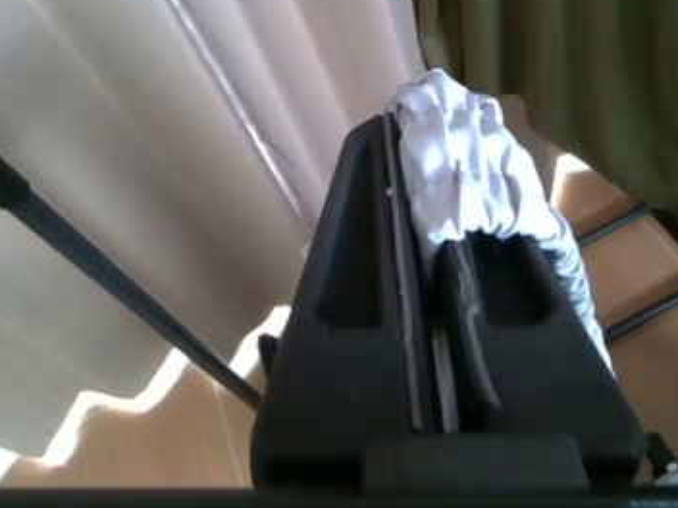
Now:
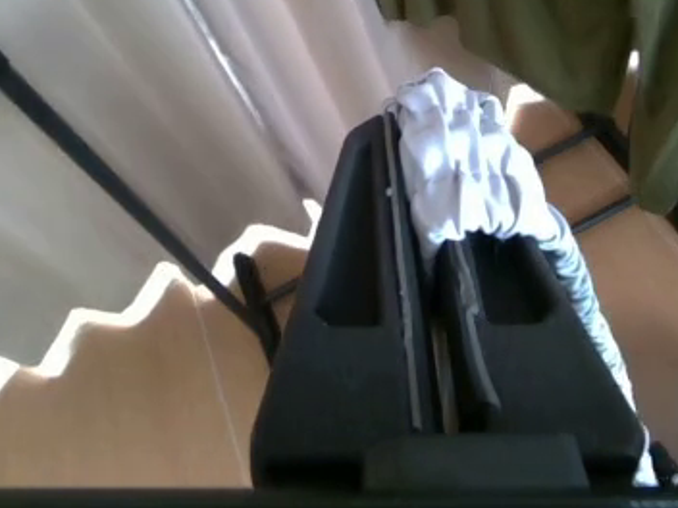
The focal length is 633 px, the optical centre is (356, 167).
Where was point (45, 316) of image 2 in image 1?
[49, 400]
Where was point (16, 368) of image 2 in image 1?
[15, 458]
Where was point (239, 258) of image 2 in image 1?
[264, 339]
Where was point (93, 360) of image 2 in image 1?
[102, 448]
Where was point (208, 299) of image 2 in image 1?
[226, 389]
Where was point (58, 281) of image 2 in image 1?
[68, 369]
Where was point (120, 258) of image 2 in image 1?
[136, 343]
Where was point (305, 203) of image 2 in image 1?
hidden
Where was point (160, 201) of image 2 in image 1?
[184, 286]
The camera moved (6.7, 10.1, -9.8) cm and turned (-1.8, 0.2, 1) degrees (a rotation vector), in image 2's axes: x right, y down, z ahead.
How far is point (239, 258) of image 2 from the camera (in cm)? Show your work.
Match in image 1: (264, 339)
Lens distortion: small
With the camera's turn undone = (264, 339) rotated by (1.8, -0.2, -1) degrees = (265, 319)
Parallax in y = 319 − 258 = 61 px
Pixels from centre = 319 − 167 = 152 px
Depth = (focal length × move down − pixels from centre × move ahead) ÷ parallax = (633 × 10.1 − 152 × (-9.8)) ÷ 61 = (6393.3 − (-1489.6)) ÷ 61 = 7882.9 ÷ 61 = 129.2 cm
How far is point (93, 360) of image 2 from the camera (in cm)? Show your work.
Match in image 1: (102, 448)
Lens distortion: small
With the camera's turn undone = (102, 448) rotated by (1.8, -0.2, -1) degrees = (108, 429)
Parallax in y = 429 − 360 = 69 px
Pixels from centre = 429 − 167 = 262 px
Depth = (focal length × move down − pixels from centre × move ahead) ÷ parallax = (633 × 10.1 − 262 × (-9.8)) ÷ 69 = (6393.3 − (-2567.6)) ÷ 69 = 8960.9 ÷ 69 = 129.9 cm
